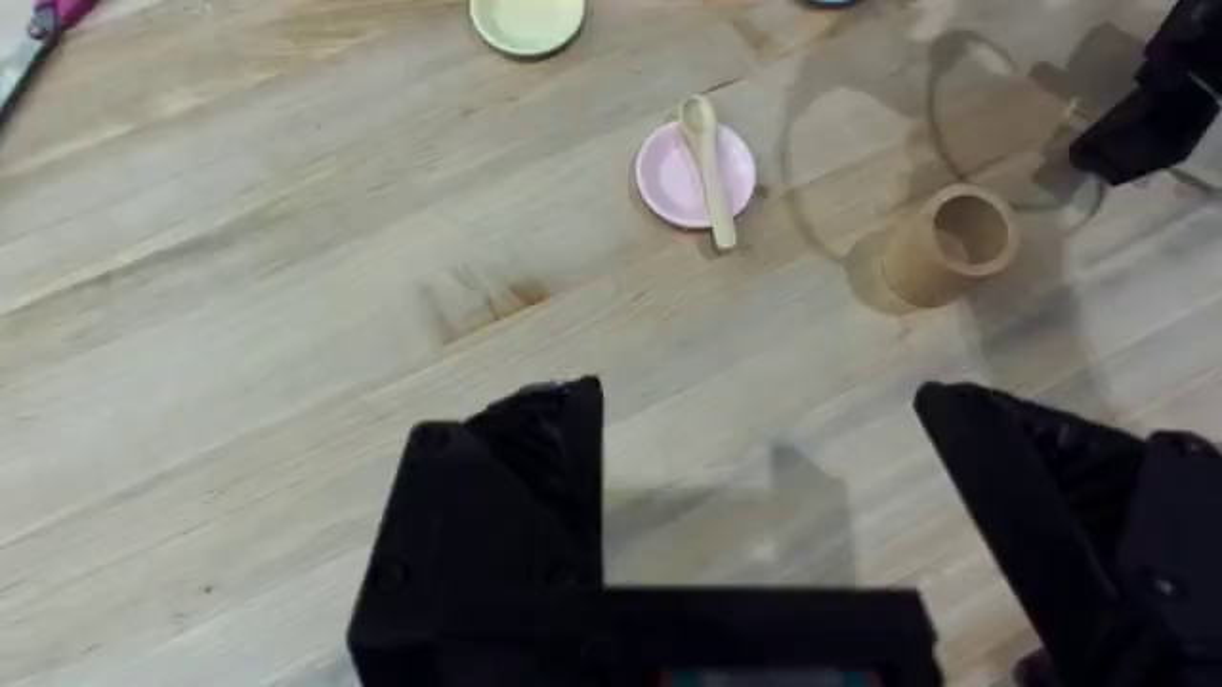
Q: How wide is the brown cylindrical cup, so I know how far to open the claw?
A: roughly 5.3 cm
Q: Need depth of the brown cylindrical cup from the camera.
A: roughly 43.8 cm
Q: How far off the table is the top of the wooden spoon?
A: roughly 1.9 cm
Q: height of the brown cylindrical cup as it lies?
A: roughly 5.9 cm
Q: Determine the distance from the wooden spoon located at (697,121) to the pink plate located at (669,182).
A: roughly 4.4 cm
